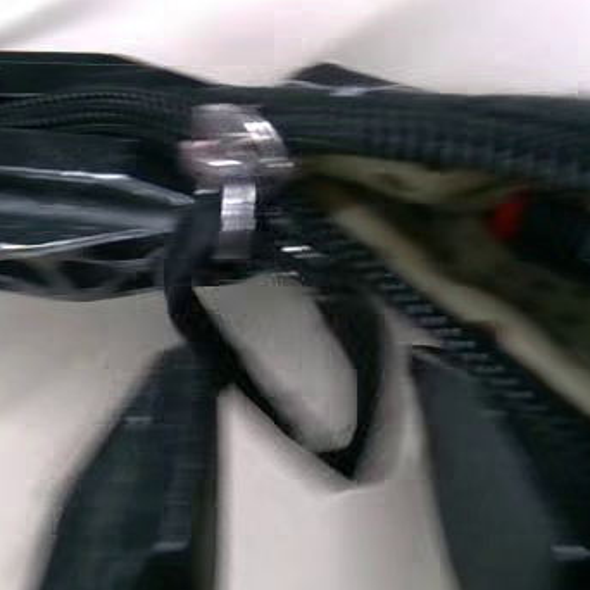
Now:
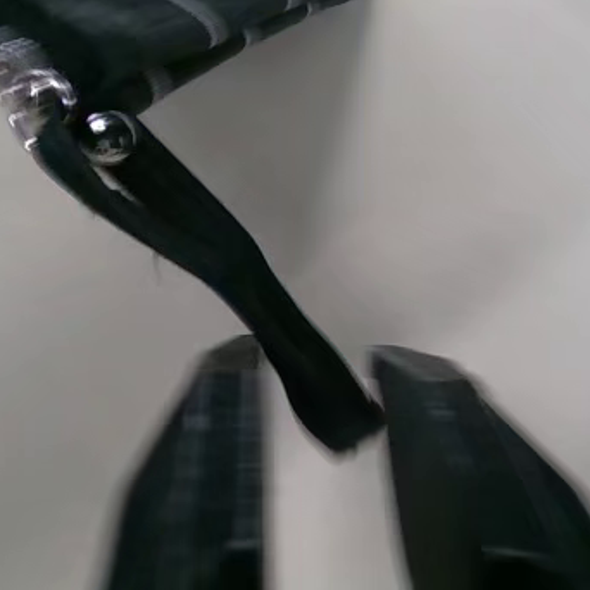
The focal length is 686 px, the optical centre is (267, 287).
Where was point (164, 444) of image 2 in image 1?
on the gripper
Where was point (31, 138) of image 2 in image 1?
moved
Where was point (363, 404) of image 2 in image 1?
on the gripper
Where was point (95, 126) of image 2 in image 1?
moved
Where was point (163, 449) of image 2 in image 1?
on the gripper
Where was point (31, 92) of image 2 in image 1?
moved
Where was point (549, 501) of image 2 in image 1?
on the gripper
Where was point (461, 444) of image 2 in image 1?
on the gripper
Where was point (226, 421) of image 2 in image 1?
on the gripper
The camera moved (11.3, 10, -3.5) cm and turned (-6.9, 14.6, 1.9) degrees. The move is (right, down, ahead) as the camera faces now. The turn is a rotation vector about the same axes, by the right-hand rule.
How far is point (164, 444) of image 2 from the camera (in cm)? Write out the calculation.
Same point in image 1: it moves with the camera, so can't triangulate
Depth ~ 7.0 cm
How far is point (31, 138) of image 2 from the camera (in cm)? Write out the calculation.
Same point in image 1: it moved, so can't triangulate
Depth ~ 8.6 cm
